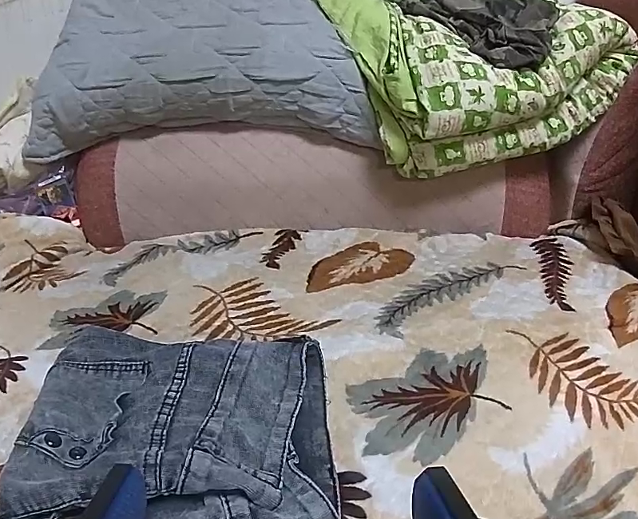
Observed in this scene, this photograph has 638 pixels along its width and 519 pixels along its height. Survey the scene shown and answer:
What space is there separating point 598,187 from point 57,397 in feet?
2.758

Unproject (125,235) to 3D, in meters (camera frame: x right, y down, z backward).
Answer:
(-0.320, -0.046, -0.775)

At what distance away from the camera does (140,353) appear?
0.433 m

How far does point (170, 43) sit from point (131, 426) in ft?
2.052

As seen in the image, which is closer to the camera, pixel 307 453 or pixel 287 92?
pixel 307 453

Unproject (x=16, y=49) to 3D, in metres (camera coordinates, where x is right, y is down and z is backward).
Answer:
(-0.666, -0.517, -0.894)

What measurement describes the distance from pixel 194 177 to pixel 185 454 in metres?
0.548

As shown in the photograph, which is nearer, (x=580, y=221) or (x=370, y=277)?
(x=370, y=277)

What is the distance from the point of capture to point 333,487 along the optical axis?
1.015 feet

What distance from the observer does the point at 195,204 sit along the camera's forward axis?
2.518 feet

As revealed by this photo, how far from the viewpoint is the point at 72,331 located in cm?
53.2

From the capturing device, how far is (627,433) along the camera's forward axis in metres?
0.376

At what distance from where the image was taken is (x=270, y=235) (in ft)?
2.477

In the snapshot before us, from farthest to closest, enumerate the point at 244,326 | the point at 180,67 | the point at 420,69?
the point at 180,67
the point at 420,69
the point at 244,326

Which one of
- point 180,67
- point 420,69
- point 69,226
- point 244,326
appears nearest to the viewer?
point 244,326

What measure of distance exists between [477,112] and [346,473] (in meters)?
0.492

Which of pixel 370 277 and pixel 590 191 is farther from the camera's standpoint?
pixel 590 191

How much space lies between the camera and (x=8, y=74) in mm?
917

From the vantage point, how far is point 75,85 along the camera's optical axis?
700 mm

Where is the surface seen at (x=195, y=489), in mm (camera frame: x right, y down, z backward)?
(-76, 142, -272)

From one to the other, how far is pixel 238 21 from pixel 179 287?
451mm

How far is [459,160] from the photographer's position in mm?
677

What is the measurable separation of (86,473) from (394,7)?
75.6 centimetres
